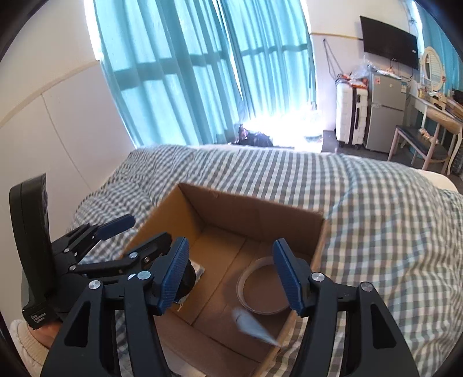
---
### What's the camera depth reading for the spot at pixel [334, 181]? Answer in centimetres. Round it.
29 centimeters

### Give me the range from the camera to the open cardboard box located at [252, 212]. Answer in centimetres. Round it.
22 centimeters

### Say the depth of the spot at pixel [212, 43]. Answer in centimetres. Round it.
124 centimeters

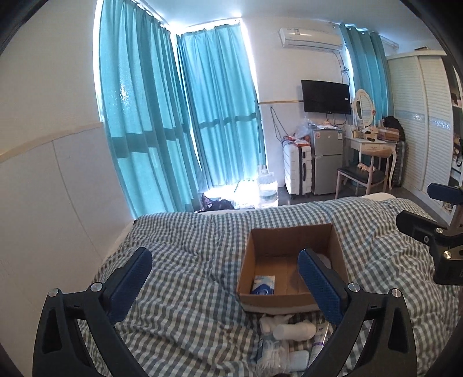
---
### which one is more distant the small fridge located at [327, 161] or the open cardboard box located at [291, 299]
the small fridge

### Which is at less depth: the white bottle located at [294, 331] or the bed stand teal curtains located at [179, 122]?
the white bottle

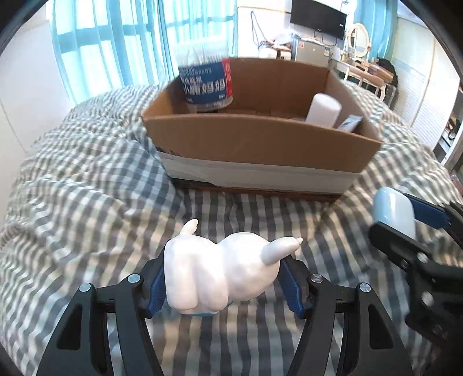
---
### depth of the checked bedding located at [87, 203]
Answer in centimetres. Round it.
14 centimeters

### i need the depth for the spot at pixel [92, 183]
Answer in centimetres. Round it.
18 centimeters

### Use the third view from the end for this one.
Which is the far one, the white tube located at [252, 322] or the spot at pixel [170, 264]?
the white tube located at [252, 322]

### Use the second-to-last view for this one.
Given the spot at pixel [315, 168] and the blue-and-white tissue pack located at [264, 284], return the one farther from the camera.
the spot at pixel [315, 168]

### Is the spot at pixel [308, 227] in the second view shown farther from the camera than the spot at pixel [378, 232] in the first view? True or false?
true

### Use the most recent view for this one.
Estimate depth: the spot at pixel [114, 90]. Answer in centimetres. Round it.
43 centimeters

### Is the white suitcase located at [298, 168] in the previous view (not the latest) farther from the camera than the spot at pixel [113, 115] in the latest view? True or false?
true

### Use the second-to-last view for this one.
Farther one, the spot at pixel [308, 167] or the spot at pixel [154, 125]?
the spot at pixel [308, 167]

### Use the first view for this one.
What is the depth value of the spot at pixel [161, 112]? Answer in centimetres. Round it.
102 centimeters

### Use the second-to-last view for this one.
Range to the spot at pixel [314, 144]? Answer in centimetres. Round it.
179 centimeters

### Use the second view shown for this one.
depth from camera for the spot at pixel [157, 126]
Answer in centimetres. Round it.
134 centimeters

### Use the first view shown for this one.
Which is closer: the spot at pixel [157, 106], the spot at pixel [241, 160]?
the spot at pixel [241, 160]

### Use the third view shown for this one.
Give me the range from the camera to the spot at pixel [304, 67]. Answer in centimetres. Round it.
20 centimeters

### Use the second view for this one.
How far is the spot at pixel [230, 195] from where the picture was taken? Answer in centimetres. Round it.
222 centimeters

